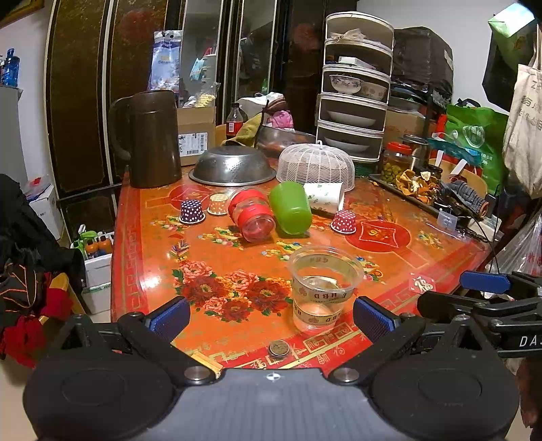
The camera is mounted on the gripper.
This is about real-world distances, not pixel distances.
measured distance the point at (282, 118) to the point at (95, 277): 111.5 centimeters
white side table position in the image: not in this picture
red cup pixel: (251, 214)
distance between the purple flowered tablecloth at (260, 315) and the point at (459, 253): not in frame
